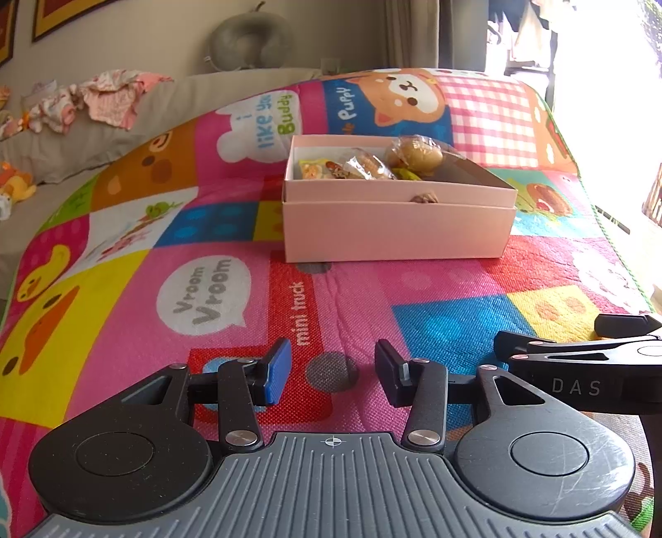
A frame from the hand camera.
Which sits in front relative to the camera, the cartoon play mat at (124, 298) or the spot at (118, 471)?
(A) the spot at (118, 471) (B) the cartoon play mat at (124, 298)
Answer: (A)
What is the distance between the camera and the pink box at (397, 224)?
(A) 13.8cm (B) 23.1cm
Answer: (B)
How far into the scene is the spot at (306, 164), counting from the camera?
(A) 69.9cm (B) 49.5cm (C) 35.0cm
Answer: (C)
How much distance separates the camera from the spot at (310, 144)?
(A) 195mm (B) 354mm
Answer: (B)
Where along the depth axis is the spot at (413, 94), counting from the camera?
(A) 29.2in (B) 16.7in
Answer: (B)
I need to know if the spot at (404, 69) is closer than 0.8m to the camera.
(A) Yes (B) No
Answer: (A)
